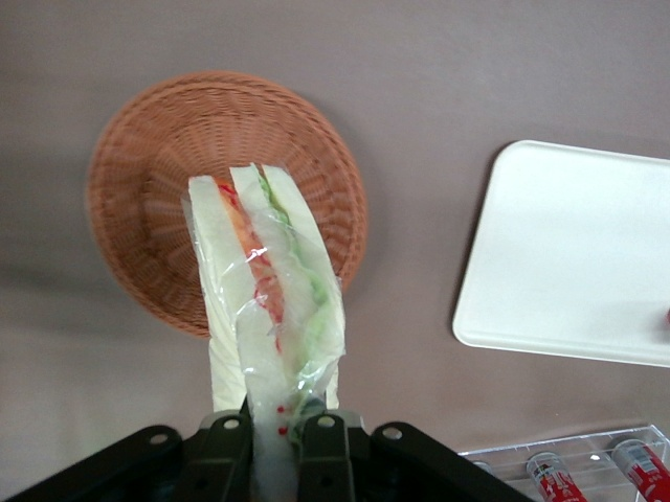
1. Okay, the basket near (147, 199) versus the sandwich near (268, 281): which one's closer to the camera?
The sandwich.
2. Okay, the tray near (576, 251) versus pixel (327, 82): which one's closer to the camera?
Pixel (327, 82).
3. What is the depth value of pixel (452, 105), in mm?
440 millimeters.
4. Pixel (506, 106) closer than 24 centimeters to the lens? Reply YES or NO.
NO.
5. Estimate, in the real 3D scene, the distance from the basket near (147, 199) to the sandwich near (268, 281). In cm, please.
38.4 centimeters.
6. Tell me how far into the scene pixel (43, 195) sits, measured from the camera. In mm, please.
471 millimeters.
